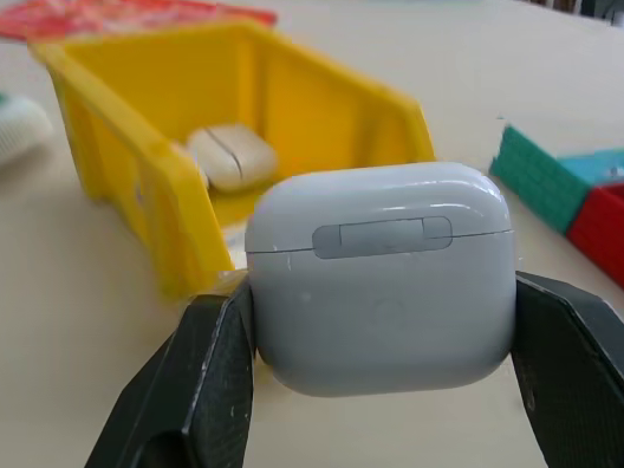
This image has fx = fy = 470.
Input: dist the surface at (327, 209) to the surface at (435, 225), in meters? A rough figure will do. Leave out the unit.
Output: 0.02
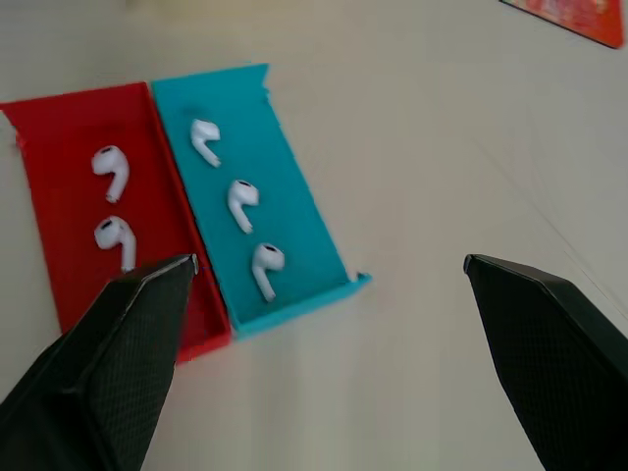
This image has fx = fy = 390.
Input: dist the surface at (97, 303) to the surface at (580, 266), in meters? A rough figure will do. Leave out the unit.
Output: 0.33
